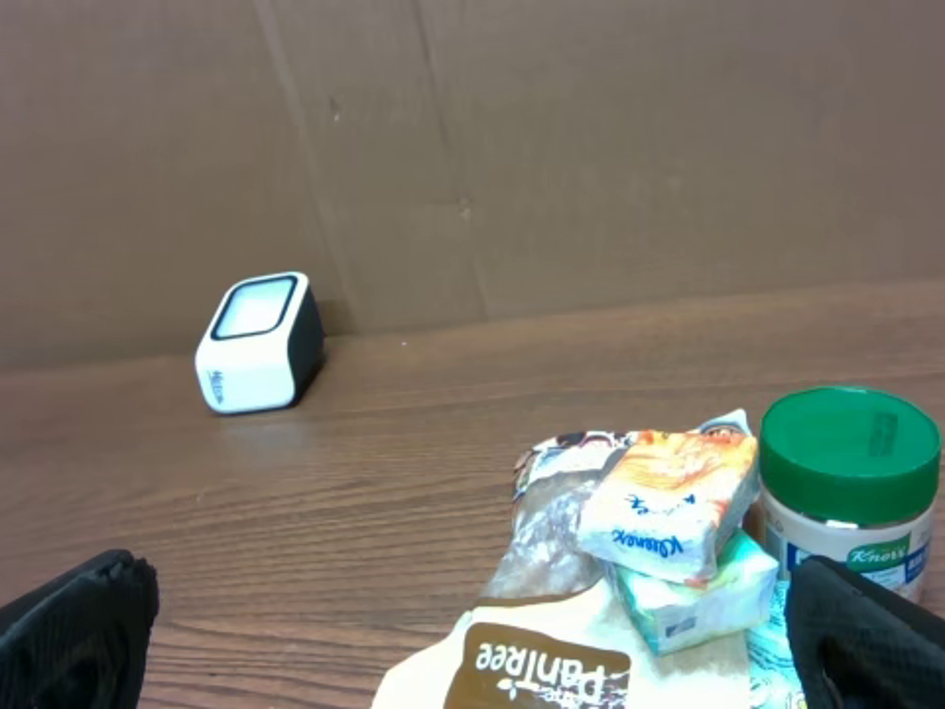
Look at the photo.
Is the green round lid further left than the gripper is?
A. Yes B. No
B
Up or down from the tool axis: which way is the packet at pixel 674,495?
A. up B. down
B
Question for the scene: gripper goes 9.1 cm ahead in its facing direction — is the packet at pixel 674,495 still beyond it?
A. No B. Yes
B
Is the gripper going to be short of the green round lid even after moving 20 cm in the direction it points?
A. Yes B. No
B
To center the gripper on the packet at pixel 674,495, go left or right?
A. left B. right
B
